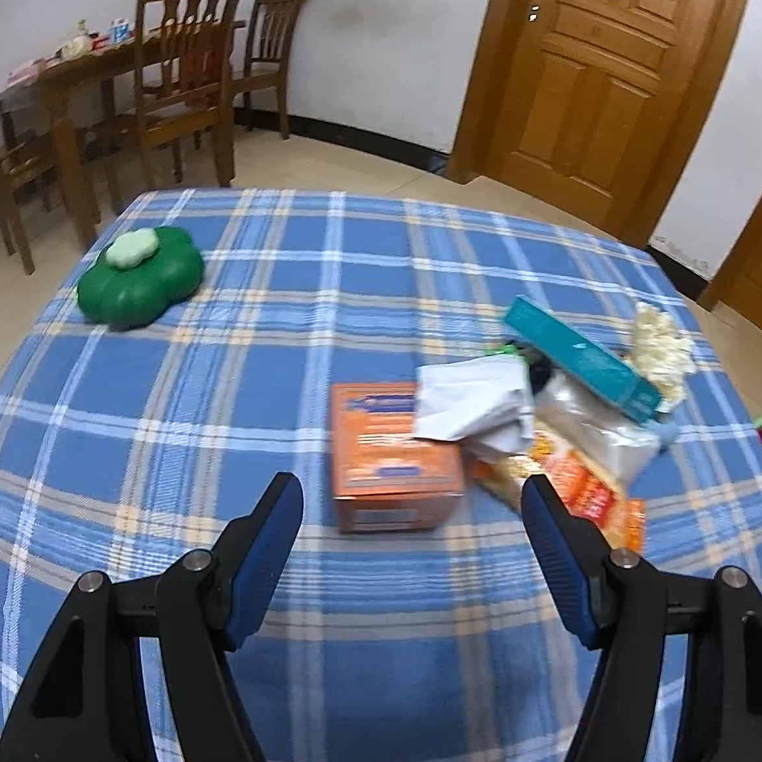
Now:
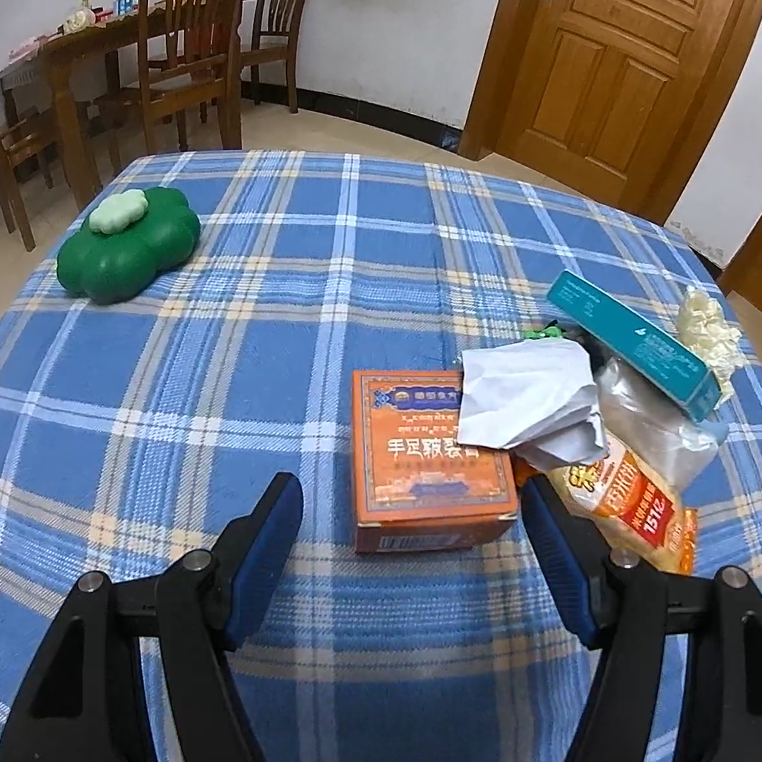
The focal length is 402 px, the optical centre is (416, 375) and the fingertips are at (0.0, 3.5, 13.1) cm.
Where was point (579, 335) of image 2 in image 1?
[533, 351]
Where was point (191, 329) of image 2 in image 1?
[200, 353]
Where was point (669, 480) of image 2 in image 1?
[614, 474]
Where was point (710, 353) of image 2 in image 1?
[659, 362]
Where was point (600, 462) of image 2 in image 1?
[542, 456]
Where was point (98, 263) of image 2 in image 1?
[117, 295]
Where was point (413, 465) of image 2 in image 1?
[378, 453]
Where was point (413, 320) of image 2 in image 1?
[389, 343]
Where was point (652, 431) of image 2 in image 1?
[594, 431]
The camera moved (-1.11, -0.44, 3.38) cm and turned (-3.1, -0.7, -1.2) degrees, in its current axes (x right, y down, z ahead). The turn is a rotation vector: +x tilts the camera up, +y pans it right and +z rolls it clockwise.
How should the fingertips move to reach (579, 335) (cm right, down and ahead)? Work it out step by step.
In image 1: (533, 351)
Lens distortion: too large to triangulate
Depth by eye ~ 19.0 cm
Right of the camera ~ 8.2 cm
Down from the camera ~ -2.0 cm
From the fingertips = (right, down, depth) - fingertips = (8.2, -2.0, 19.0) - (0.0, 3.5, 13.1) = (8.2, -5.5, 5.9) cm
Between the fingers? no
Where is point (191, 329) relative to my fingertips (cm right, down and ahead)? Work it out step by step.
In image 1: (200, 353)
Lens distortion: significant, but it mostly cancels in the depth
With the camera's turn undone = (200, 353) rotated by (3.1, 0.7, 1.2) degrees = (206, 327)
Parallax in x = 206 - 191 = 15 px
Pixels from centre = 206 - 416 = -210 px
Depth = (focal length * move right - pixels from centre * move ahead) / parallax = (402 * (-1.11) - (-210) * 3.38) / 15 = (-446.22 - (-709.8)) / 15 = 263.58 / 15 = 17.6 cm
Right of the camera ~ -11.2 cm
Down from the camera ~ -2.3 cm
From the fingertips = (right, down, depth) - fingertips = (-11.2, -2.3, 17.6) - (0.0, 3.5, 13.1) = (-11.2, -5.8, 4.5) cm
Between the fingers? no
